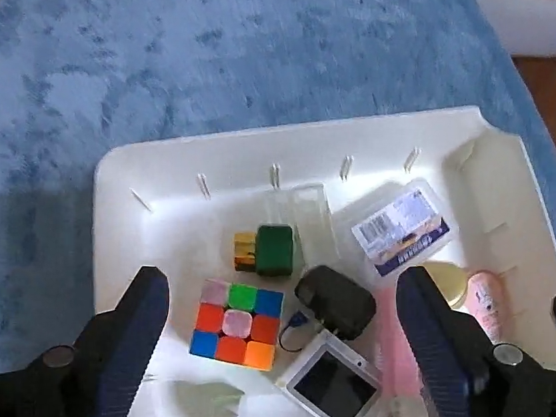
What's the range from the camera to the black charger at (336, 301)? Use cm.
28.1 cm
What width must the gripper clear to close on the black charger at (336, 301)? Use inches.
1.6 in
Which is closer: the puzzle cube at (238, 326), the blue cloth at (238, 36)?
the puzzle cube
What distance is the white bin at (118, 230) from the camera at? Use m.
0.277 m
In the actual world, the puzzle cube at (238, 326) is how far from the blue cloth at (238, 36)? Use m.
0.295 m
